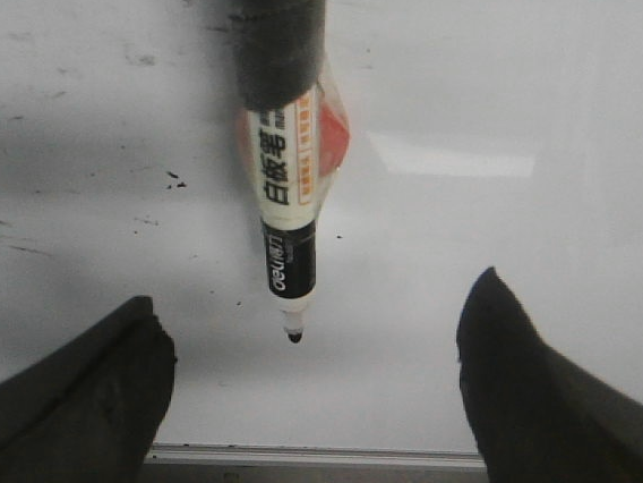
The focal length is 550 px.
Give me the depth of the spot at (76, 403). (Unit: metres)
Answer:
0.081 metres
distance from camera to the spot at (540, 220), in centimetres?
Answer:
17.8 centimetres
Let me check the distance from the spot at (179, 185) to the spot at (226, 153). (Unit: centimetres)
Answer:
2.0 centimetres
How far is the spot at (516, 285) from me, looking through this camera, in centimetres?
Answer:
20.1 centimetres
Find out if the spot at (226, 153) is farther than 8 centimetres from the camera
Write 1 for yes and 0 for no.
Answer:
1
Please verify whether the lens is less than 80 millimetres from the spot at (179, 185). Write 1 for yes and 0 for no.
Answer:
0
